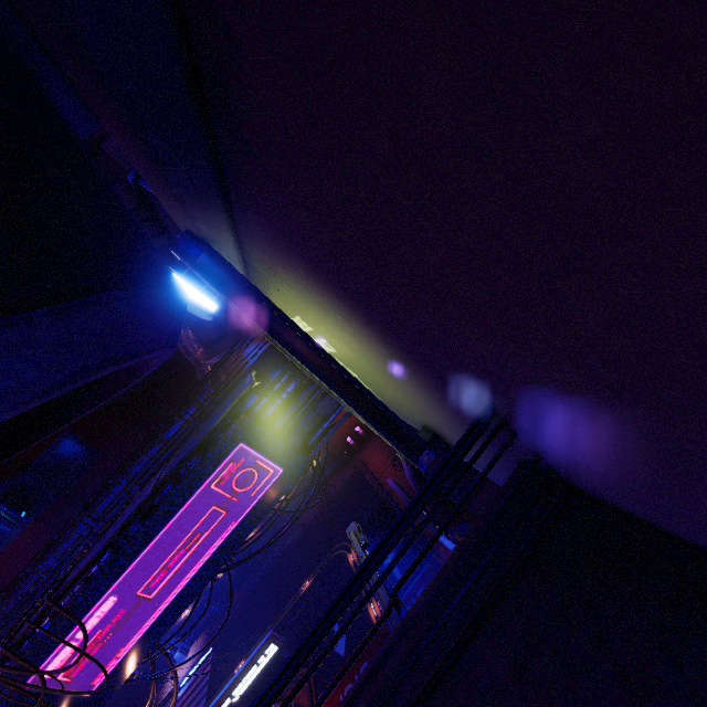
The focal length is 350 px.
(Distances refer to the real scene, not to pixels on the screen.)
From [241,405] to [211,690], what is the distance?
1173 inches

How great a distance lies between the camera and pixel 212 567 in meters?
16.0

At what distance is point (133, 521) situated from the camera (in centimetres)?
1413

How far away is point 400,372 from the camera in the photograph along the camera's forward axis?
188 inches

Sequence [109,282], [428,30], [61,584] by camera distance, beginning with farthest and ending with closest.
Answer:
[61,584] > [109,282] > [428,30]

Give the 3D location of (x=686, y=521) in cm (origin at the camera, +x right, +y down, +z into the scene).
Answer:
(207, 105, 220)

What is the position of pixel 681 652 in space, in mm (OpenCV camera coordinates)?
(1994, 1819, 2152)

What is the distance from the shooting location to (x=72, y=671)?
46.6 feet

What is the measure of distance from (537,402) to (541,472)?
1830mm

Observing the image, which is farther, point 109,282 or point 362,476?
point 362,476

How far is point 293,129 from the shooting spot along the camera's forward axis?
1.76 metres

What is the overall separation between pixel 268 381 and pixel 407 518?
13628 millimetres

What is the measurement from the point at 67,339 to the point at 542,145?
166 cm

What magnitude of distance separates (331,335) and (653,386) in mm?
5289

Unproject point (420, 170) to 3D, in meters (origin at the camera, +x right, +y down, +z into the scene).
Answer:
(0.26, -0.70, 1.35)

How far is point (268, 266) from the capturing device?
533 centimetres

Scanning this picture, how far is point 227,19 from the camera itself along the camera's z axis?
1.44m

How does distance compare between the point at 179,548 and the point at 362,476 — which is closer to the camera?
the point at 179,548

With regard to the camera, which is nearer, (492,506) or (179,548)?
(492,506)

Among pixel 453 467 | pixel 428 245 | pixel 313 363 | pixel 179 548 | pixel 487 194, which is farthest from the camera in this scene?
pixel 179 548

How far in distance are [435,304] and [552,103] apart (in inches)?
55.5

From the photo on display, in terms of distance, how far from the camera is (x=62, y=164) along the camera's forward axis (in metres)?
1.54

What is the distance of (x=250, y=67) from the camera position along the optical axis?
1594mm
